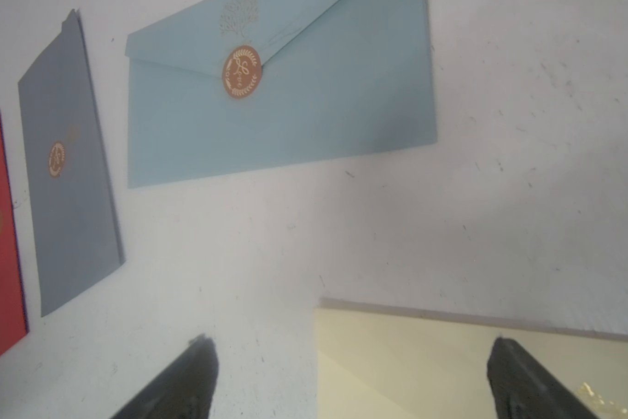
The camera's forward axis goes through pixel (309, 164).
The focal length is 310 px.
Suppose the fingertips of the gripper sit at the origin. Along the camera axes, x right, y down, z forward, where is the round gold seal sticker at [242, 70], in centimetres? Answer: (-5.5, -10.8, 8.7)
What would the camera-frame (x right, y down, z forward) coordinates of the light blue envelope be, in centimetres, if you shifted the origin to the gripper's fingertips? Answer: (-0.2, -12.7, 6.5)
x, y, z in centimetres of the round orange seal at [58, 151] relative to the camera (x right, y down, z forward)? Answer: (-24.0, -1.9, 26.6)
